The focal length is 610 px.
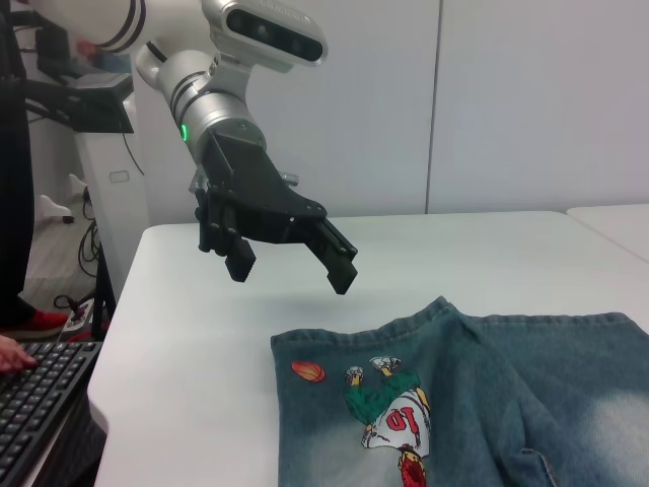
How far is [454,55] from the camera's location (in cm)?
74.2

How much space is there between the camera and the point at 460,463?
1.145ft

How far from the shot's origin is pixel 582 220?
0.789 m

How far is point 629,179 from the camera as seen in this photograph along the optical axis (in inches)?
33.09

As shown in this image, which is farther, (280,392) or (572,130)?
(572,130)

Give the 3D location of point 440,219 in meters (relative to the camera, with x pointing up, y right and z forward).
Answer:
(0.033, 0.141, 0.793)

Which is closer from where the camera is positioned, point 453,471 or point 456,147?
point 453,471

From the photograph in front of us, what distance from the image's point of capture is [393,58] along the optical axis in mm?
735

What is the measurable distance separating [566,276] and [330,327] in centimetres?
26.1

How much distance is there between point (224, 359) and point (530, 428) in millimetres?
228

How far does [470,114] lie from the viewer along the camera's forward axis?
0.774 meters

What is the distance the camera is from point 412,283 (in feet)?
1.983

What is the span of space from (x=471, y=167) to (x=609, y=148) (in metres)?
0.188

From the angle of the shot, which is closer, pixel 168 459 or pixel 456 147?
pixel 168 459

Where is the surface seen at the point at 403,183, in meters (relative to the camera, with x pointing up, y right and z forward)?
(0.081, 0.093, 0.801)

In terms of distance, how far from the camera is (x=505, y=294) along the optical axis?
1.900 ft

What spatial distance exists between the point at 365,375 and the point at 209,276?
0.793ft

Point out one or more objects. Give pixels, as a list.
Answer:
- silver cylindrical cuff (208, 96)
